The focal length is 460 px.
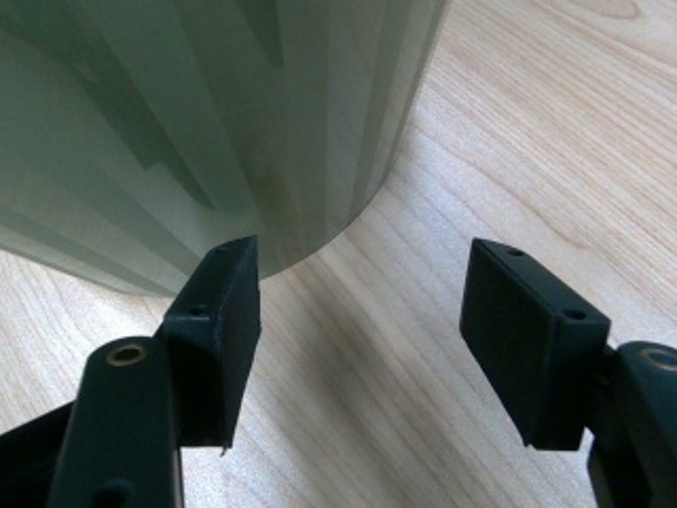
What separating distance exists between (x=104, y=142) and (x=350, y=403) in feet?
0.323

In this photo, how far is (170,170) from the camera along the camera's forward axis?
82 mm

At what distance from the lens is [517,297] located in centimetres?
8.3

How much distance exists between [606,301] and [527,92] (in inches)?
3.19

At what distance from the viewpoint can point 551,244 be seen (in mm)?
152

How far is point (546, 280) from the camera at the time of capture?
0.274 feet

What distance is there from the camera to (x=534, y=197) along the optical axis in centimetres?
15.8

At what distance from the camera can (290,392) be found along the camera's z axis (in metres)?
0.136

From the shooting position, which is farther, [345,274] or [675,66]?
[675,66]

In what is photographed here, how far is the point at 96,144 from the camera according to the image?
2.69 inches

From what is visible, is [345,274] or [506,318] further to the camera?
[345,274]

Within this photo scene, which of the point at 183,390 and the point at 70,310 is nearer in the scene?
the point at 183,390

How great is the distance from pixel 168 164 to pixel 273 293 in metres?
0.074

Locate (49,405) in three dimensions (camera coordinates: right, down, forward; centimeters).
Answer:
(-8.9, 4.7, 13.6)

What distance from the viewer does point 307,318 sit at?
0.144 metres

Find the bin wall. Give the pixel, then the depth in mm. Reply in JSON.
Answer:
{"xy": [132, 104], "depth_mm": 65}

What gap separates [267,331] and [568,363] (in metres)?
0.091

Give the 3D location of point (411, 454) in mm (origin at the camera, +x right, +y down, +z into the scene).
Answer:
(20, 56, 130)
